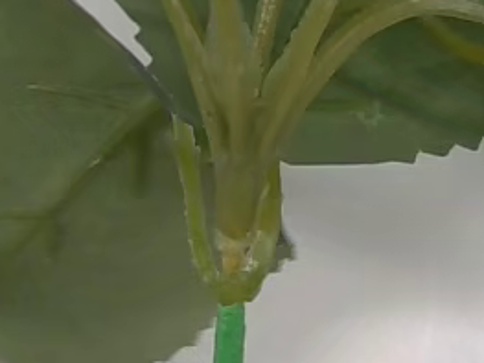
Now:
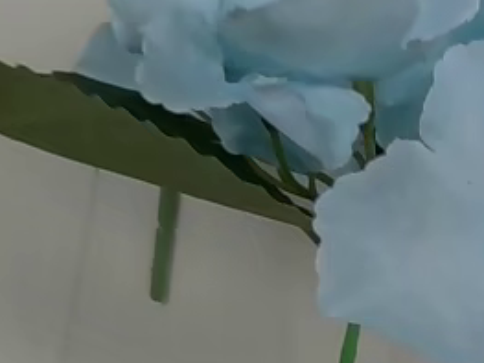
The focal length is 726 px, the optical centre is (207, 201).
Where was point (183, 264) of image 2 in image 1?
out of view
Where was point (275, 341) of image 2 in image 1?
out of view
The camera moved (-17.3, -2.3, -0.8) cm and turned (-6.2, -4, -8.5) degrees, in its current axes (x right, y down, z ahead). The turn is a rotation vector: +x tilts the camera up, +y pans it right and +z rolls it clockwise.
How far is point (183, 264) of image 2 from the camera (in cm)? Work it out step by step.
In image 1: out of view, so can't triangulate
Depth by eye: about 28.5 cm
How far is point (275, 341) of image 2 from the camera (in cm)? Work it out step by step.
In image 1: out of view, so can't triangulate
Depth by eye: about 27.7 cm
